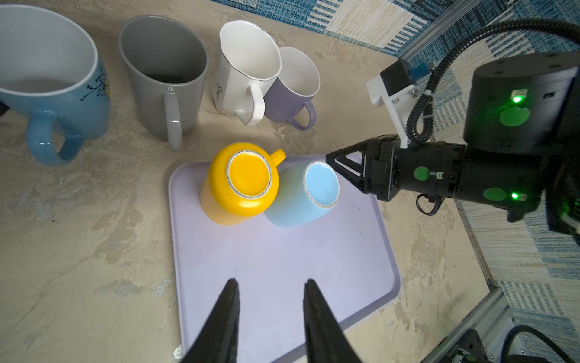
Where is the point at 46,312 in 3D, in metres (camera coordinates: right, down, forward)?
(-0.223, 0.124, 0.195)

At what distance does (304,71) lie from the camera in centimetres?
35.6

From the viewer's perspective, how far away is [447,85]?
0.631 meters

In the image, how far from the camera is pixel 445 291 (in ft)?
1.497

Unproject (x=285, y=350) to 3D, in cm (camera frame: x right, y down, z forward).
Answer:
(1.0, 22.2, 27.5)

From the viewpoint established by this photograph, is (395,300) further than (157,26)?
Yes

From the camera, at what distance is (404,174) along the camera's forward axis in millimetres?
237

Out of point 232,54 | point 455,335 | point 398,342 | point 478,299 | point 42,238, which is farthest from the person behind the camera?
point 478,299

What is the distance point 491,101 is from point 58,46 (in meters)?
0.389

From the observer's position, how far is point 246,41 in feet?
0.919

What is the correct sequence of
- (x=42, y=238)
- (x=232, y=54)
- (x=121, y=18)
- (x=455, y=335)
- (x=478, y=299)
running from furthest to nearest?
(x=478, y=299) → (x=455, y=335) → (x=121, y=18) → (x=232, y=54) → (x=42, y=238)

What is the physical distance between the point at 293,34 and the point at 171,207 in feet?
1.492

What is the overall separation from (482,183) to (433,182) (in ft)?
0.125

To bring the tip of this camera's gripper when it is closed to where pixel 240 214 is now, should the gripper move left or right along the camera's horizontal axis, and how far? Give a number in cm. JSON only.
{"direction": "left", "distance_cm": 3.9}

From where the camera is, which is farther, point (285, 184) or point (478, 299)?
point (478, 299)

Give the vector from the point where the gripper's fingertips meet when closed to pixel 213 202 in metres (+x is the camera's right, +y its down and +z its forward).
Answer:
(-0.070, -0.023, 0.128)

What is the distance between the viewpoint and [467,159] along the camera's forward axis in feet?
0.668

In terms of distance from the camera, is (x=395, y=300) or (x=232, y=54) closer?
(x=232, y=54)

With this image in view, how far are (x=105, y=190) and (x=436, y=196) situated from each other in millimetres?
387

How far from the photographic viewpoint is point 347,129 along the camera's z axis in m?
0.470

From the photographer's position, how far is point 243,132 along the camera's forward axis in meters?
0.349

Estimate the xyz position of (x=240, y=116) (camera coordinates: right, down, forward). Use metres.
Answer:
(-0.055, -0.080, 0.297)

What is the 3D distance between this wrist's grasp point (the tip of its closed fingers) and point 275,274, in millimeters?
222

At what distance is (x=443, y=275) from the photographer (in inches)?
18.56

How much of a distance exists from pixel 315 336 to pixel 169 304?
0.236 metres

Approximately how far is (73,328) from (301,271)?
264 millimetres

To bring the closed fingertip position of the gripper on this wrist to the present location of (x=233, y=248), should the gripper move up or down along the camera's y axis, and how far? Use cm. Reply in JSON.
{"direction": "down", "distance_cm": 4.4}
